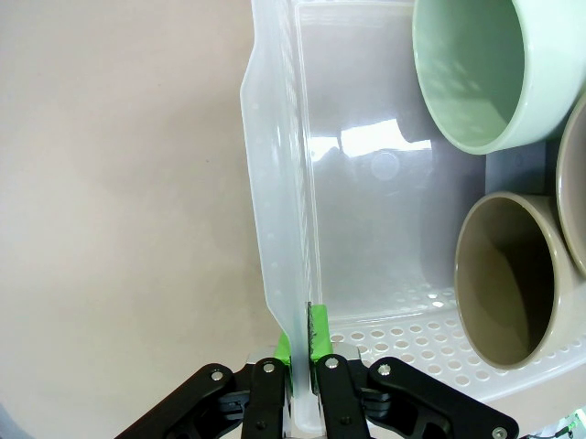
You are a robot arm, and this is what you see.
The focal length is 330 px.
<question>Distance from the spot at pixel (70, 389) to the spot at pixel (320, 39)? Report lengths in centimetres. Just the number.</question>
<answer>35.7</answer>
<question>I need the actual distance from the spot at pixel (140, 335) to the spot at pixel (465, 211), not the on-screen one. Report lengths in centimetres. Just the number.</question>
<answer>23.2</answer>
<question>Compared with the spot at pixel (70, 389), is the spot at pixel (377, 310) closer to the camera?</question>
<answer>Yes</answer>
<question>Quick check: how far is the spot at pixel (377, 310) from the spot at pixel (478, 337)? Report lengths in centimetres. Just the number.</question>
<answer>6.5</answer>
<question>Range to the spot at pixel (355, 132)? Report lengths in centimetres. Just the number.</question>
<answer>17.1</answer>
